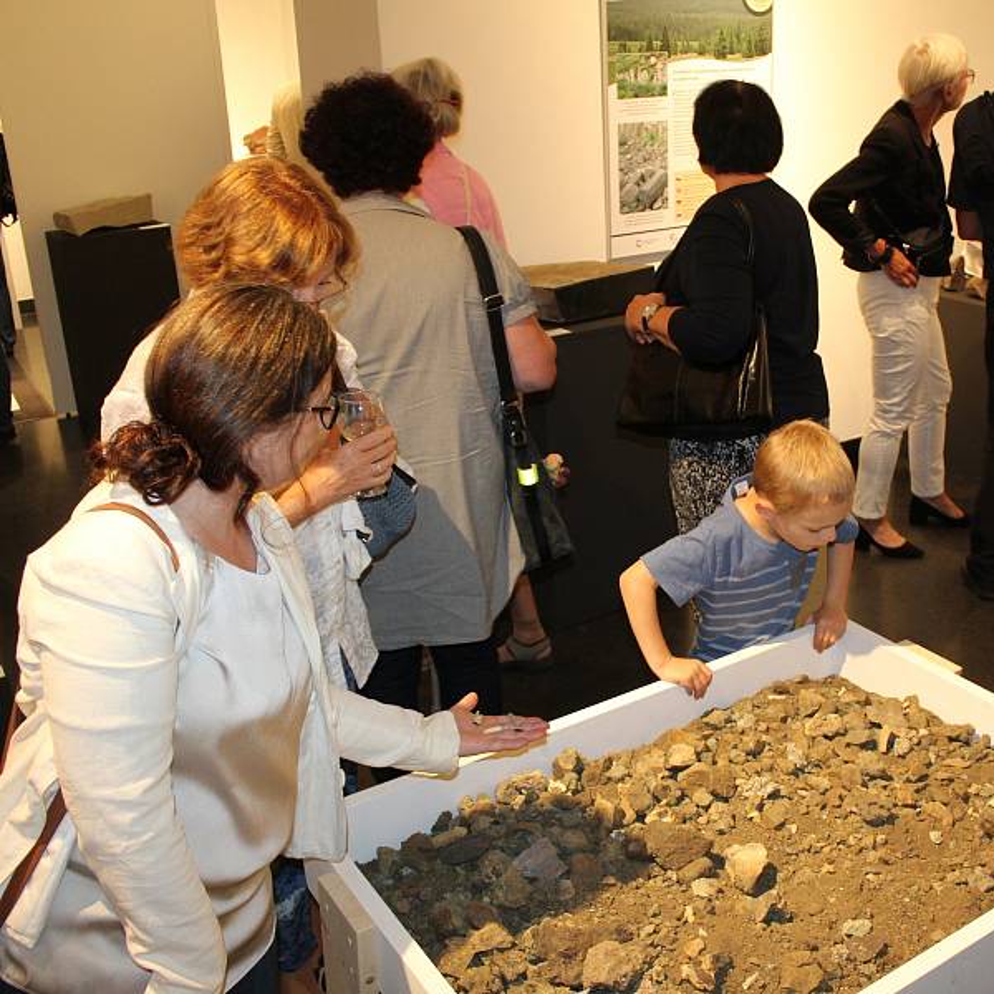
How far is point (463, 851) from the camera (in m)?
2.06
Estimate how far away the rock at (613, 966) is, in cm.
179.7
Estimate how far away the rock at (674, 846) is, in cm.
207.6
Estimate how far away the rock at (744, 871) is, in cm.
200.8
